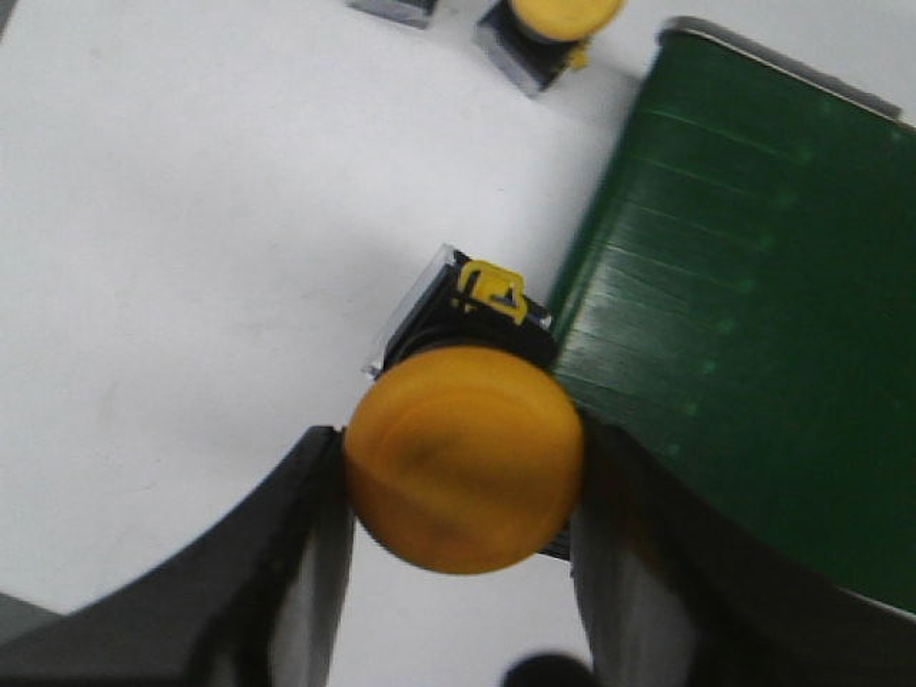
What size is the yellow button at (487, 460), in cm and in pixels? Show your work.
True size ~ 3.9 cm
Opposite edges: (347, 460), (581, 460)
Size in the image = 581 - 347 = 234 px
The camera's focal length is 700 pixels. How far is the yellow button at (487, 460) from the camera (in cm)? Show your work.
Depth = focal length * true size / size in the image = 700 * 3.9 / 234 = 11.7 cm
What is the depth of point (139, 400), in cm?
29.1
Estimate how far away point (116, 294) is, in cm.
28.8
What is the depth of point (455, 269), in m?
0.149
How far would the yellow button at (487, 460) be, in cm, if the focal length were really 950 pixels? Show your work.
Depth = focal length * true size / size in the image = 950 * 3.9 / 234 = 15.8 cm
